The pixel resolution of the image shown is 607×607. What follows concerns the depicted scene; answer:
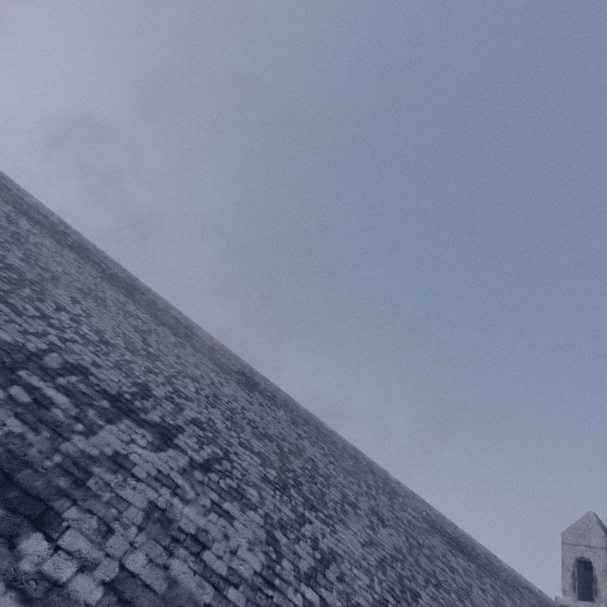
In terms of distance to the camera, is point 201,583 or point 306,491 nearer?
point 201,583

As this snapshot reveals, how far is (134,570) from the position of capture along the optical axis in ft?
11.3

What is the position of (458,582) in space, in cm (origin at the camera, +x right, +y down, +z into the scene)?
(387, 697, 757)

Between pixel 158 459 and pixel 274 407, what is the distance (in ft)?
16.1

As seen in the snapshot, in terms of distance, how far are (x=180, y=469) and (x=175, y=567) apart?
1.46m

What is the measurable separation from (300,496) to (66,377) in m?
5.05

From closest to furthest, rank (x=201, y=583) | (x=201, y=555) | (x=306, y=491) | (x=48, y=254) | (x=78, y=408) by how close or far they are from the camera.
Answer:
(x=201, y=583) → (x=201, y=555) → (x=78, y=408) → (x=306, y=491) → (x=48, y=254)

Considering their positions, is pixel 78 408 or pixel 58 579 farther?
pixel 78 408

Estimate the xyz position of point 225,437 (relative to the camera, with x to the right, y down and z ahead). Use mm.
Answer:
(-1694, 2905, 6570)

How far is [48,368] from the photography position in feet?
16.7

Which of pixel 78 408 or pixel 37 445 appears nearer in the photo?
pixel 37 445

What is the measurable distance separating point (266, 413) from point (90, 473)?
5202 millimetres

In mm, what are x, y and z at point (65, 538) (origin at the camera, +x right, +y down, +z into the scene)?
(-2576, 2545, 3291)

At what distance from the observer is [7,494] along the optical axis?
328 centimetres

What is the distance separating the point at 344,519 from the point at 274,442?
90.6 inches

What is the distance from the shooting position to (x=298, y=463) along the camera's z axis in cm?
759

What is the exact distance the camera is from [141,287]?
10.4m

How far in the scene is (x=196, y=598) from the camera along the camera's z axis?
11.8ft

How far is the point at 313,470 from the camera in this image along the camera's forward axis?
7.74 meters

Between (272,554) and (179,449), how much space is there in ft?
7.49

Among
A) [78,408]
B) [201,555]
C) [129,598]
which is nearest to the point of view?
[129,598]

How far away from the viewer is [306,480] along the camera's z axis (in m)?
7.17

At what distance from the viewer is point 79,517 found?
3.53 m
